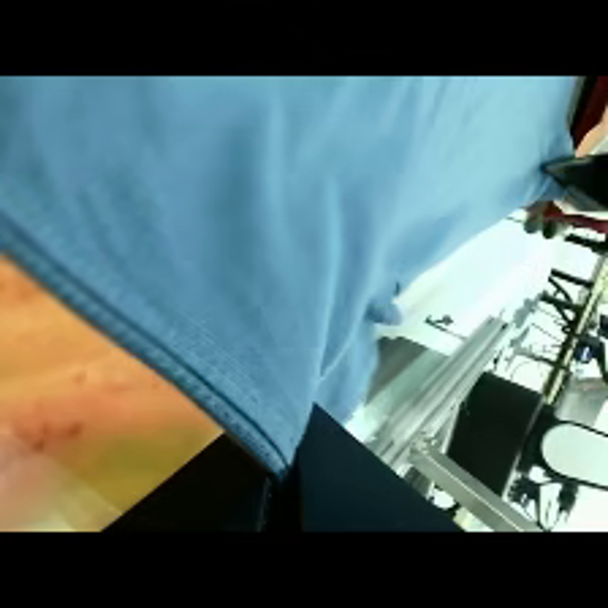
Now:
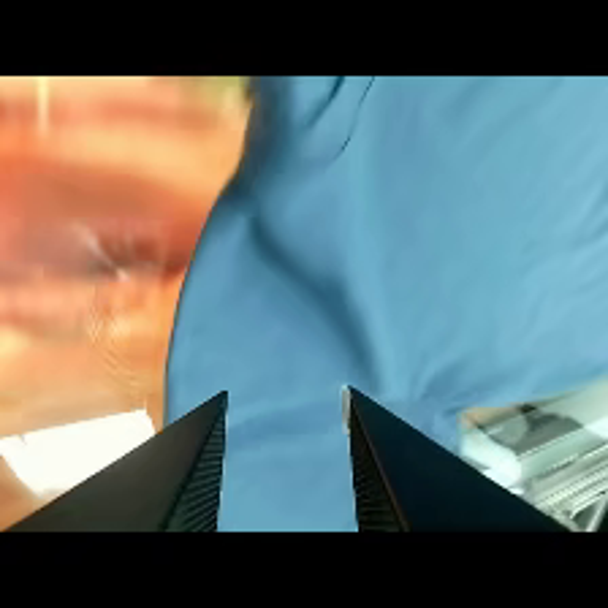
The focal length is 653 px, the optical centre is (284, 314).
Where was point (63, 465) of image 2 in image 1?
out of view
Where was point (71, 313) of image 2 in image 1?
out of view
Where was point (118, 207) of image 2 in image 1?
out of view
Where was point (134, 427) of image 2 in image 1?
out of view
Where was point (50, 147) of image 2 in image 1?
out of view
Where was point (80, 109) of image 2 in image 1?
out of view
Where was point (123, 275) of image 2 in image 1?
out of view
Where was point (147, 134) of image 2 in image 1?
out of view
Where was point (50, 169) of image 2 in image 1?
out of view
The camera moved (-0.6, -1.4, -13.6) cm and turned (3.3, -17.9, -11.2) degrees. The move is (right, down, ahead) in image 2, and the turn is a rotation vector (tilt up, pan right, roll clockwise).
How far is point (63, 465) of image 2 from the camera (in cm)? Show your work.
Same point in image 1: out of view, so can't triangulate
Estimated depth ≈ 31.0 cm
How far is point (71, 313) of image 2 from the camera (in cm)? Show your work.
Same point in image 1: out of view, so can't triangulate
Estimated depth ≈ 27.4 cm
